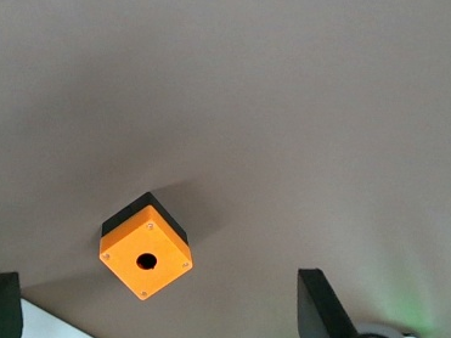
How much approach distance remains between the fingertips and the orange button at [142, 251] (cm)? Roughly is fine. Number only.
33
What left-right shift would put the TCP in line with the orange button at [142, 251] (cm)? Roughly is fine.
4 left
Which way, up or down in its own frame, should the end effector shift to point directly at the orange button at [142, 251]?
down
